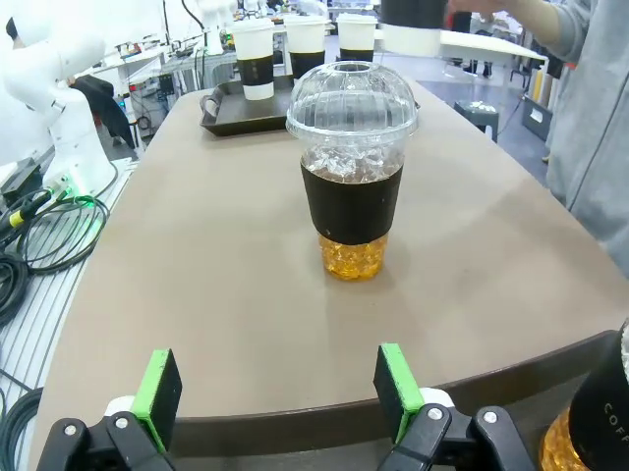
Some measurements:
Ranking point (417, 441) and point (347, 120) by depth, the farther comes out as point (347, 120).
Along the camera's viewing axis, point (98, 376) is 23.7 centimeters out.
The z-distance from the camera to point (22, 359) is 38.9 centimeters.
Of point (411, 345) and point (50, 177), the one in front from the camera's view is point (411, 345).
Measured from the camera, point (587, 74) is 33.9 centimeters away.
Taking depth into account, point (50, 177) and point (98, 376) are 66.0 centimeters apart.
